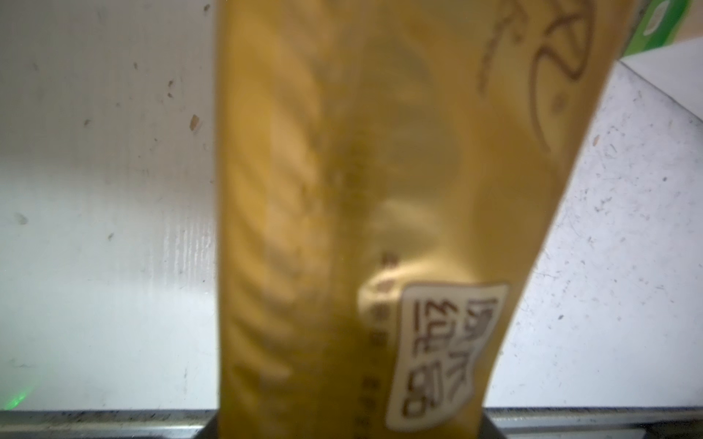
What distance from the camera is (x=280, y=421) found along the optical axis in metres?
0.070

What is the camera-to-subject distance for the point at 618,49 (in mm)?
136

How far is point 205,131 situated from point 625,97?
23.3 cm

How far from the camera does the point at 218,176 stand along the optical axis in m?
0.116

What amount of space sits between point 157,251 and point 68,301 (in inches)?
1.90

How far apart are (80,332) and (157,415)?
0.201 ft

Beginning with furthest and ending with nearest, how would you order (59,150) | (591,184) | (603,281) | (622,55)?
(603,281) → (591,184) → (622,55) → (59,150)

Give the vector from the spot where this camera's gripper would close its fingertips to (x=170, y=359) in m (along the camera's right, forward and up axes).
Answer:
(-0.099, 0.040, -0.022)

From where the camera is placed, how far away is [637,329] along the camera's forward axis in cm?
19.9

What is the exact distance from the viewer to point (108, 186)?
11.1cm

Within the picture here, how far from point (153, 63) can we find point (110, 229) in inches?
2.90

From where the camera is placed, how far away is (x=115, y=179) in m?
0.110

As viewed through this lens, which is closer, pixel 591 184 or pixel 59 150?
pixel 59 150

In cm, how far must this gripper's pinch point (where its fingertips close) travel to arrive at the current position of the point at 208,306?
8.5

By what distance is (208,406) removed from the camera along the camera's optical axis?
0.146m

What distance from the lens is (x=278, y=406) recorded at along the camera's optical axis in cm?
7.2

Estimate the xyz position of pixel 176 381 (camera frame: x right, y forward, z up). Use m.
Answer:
(-0.098, 0.139, -0.087)

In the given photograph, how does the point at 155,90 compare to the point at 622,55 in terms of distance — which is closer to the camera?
the point at 155,90

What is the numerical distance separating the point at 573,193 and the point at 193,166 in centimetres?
21.9

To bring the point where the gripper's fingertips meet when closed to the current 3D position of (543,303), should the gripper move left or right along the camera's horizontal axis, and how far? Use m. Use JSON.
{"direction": "right", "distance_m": 0.138}

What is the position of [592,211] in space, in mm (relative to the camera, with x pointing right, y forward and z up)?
(160, 162, 4)

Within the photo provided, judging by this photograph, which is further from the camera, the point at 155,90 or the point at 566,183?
the point at 566,183

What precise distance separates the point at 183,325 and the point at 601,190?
10.39 inches

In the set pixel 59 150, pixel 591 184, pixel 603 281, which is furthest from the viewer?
pixel 603 281

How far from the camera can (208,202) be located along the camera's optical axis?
119 mm

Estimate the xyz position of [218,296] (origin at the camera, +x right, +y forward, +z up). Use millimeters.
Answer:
(-71, 132, -39)

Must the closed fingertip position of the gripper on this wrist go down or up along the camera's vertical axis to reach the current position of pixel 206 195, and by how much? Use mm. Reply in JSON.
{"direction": "up", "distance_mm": 61}
